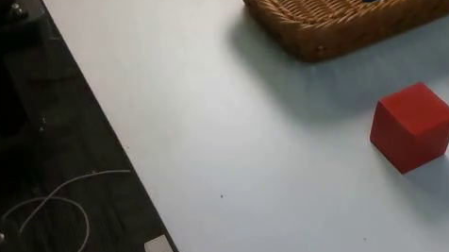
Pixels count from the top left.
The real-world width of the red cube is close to 2.7 inches.
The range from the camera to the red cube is 19.0 inches.
